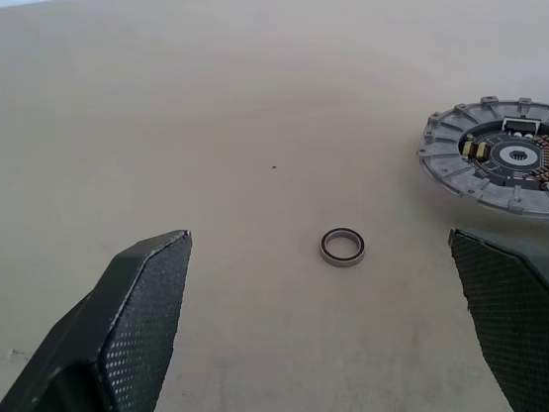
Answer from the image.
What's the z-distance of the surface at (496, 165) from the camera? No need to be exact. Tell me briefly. In camera coordinates, the surface at (496, 165) has a depth of 19 cm.
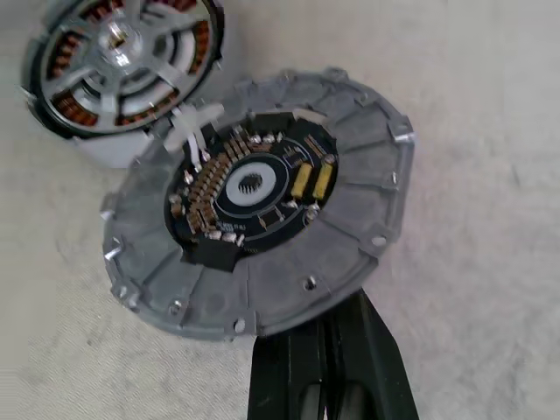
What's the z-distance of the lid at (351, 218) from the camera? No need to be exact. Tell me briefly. In camera coordinates, the lid at (351, 218) has a depth of 8 cm.
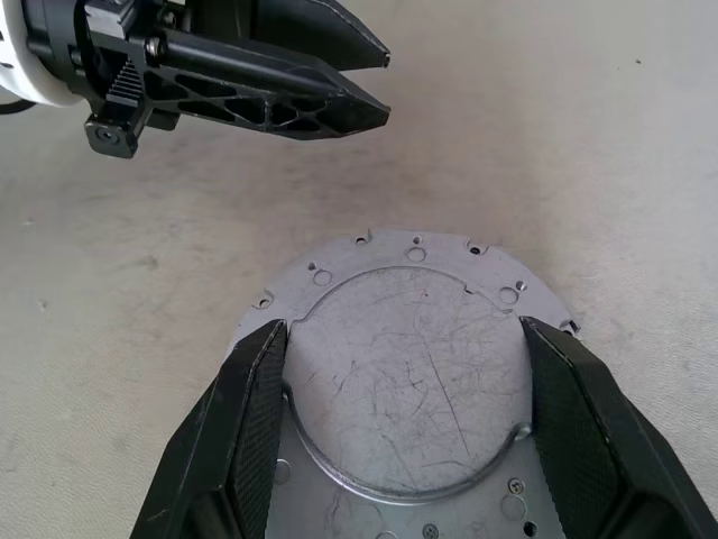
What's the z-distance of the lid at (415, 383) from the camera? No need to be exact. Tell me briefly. In camera coordinates, the lid at (415, 383) has a depth of 10 cm.
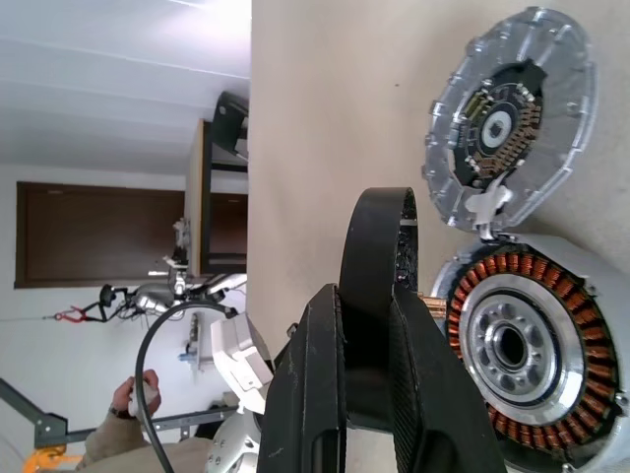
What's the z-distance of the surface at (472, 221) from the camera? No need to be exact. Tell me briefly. In camera coordinates, the surface at (472, 221) has a depth of 17 cm.
